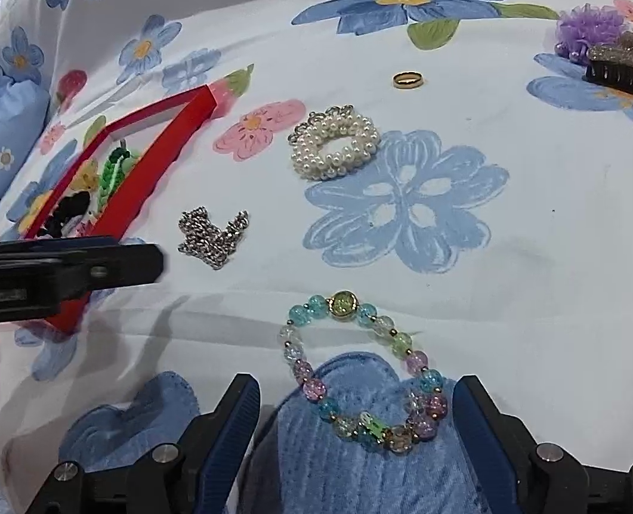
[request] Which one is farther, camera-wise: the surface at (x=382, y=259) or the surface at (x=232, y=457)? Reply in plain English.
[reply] The surface at (x=382, y=259) is the farther one.
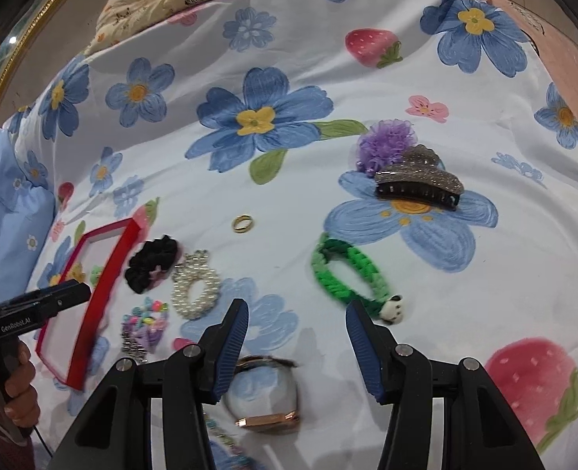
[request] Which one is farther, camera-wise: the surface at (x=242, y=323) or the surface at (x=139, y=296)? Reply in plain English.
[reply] The surface at (x=139, y=296) is the farther one.
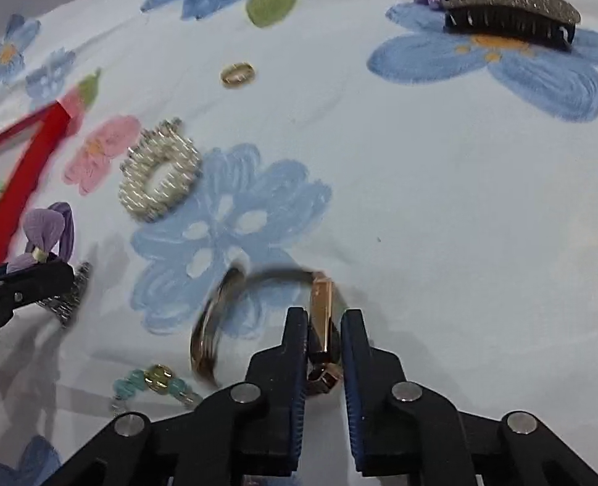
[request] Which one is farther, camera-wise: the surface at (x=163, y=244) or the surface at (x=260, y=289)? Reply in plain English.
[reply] The surface at (x=163, y=244) is the farther one.
